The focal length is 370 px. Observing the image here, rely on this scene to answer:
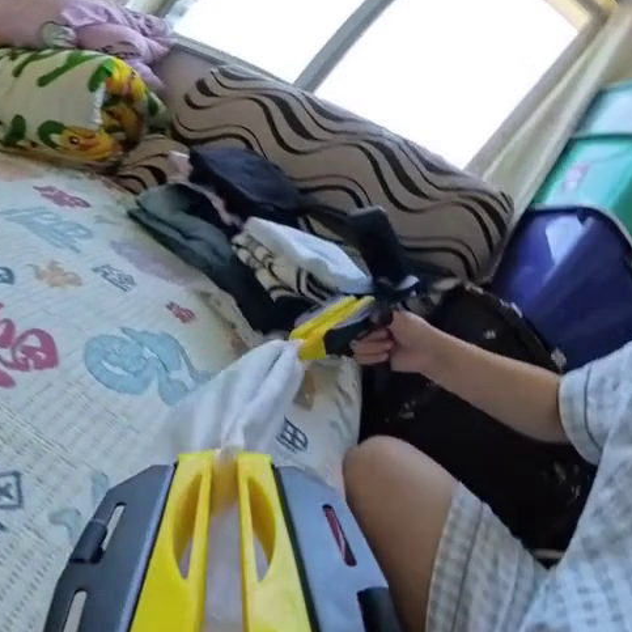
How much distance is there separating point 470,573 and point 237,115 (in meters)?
1.711

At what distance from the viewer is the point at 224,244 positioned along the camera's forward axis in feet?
3.723

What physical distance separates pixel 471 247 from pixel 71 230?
4.549 ft

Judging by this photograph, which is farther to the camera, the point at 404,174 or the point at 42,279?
the point at 404,174

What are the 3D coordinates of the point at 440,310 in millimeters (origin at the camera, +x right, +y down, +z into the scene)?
(526, -43, 1574)

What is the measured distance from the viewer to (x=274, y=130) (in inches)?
58.42

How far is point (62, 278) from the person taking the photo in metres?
0.584

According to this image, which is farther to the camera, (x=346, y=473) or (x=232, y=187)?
(x=232, y=187)

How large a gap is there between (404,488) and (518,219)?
138.3cm

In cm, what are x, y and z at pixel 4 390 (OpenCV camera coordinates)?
(-35.5, 6.0, 31.7)

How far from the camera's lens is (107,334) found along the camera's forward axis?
0.532 meters

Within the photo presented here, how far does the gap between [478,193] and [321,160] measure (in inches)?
25.00

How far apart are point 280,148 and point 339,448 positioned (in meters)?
1.229

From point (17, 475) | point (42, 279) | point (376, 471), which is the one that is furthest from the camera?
point (376, 471)

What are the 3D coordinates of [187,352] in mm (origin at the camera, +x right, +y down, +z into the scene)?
(-232, 60, 642)

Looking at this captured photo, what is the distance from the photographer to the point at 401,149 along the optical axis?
1510mm

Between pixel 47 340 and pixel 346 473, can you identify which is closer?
pixel 47 340

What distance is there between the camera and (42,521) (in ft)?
0.759

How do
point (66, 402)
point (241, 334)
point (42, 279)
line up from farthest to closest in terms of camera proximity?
point (241, 334)
point (42, 279)
point (66, 402)

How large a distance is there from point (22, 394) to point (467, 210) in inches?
61.83

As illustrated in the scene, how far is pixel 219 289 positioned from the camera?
930mm

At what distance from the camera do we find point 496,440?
1.121 m

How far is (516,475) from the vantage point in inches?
44.31
